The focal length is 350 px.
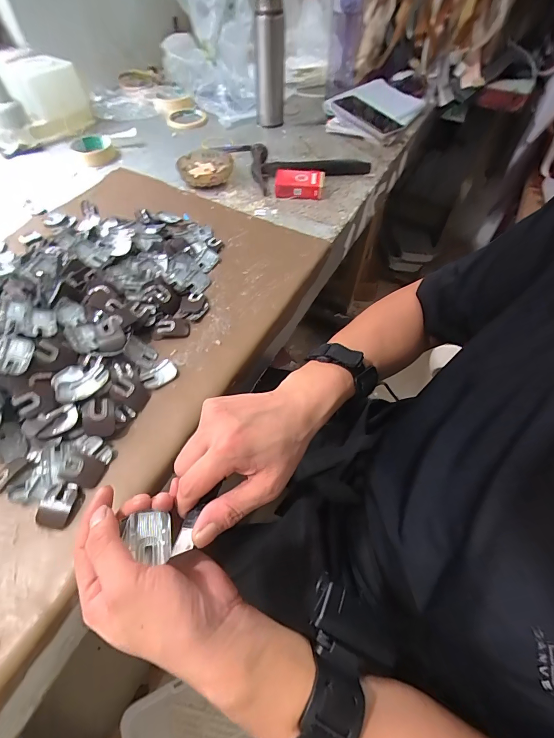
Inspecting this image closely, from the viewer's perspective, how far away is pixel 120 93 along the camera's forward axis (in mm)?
925

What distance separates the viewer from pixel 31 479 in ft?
1.134

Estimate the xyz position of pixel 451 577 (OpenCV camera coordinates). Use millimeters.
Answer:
(130, 155, 263)

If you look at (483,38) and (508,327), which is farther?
(483,38)

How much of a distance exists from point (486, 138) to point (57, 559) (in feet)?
5.024

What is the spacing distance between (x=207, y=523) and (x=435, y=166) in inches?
55.85

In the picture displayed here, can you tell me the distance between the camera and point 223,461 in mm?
246

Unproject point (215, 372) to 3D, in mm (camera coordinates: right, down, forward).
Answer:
(-76, 4, 434)

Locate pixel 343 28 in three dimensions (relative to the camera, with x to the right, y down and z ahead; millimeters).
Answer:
(156, -804, 832)

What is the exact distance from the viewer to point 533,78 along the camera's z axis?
0.865m

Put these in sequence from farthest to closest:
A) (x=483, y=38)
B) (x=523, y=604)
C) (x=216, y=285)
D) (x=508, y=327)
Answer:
1. (x=483, y=38)
2. (x=216, y=285)
3. (x=508, y=327)
4. (x=523, y=604)

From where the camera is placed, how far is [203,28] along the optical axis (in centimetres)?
98.3

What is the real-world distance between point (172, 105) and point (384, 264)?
96.5 centimetres

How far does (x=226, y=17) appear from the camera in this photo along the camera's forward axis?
941 mm

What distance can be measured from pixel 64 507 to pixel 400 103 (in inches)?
44.83

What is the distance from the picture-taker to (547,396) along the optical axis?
22.4cm

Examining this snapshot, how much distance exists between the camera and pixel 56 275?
17.44 inches

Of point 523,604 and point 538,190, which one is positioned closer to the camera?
point 523,604

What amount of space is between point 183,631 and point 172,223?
1.858 feet

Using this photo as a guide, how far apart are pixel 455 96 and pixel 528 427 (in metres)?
1.055

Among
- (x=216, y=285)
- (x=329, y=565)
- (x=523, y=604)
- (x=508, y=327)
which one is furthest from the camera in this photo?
(x=216, y=285)

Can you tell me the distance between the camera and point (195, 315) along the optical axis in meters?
0.474

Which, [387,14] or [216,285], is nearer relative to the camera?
[216,285]
